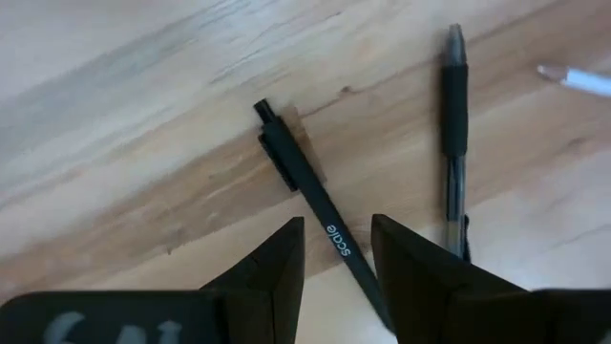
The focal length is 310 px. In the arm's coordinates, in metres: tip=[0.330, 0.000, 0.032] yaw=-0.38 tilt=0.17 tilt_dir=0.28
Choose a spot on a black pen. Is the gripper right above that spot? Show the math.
Black pen: at (310, 195)
Where the gripper would land: (320, 197)
Error right in the image ≈ -0.005 m
Error up in the image ≈ 0.001 m
Image right, in the arm's axes = (cos(yaw), sin(yaw)) = (cos(-0.38), sin(-0.38)) = (0.929, -0.371)
Image up, in the arm's axes = (-sin(yaw), cos(yaw)) = (0.371, 0.929)
Move = error right × image right + error up × image up = -0.005 × (0.929, -0.371) + 0.001 × (0.371, 0.929) = (-0.004, 0.003) m
Target = tip + move = (0.330, 0.000) + (-0.004, 0.003) = (0.326, 0.003) m
Length of the move = √((-0.004)² + 0.003²) = 0.005 m
Lined up (within 0.02 m)? 0.005 < 0.02, so yes
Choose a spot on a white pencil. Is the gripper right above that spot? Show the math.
White pencil: at (578, 80)
Where the gripper would land: (320, 197)
Error right in the image ≈ 0.119 m
Error up in the image ≈ 0.053 m
Image right, in the arm's axes = (cos(yaw), sin(yaw)) = (cos(-0.38), sin(-0.38)) = (0.929, -0.371)
Image up, in the arm's axes = (-sin(yaw), cos(yaw)) = (0.371, 0.929)
Move = error right × image right + error up × image up = 0.119 × (0.929, -0.371) + 0.053 × (0.371, 0.929) = (0.130, 0.005) m
Target = tip + move = (0.330, 0.000) + (0.130, 0.005) = (0.460, 0.005) m
Length of the move = √(0.130² + 0.005²) = 0.130 m
Lined up (within 0.02 m)? 0.130 ≥ 0.02, so no
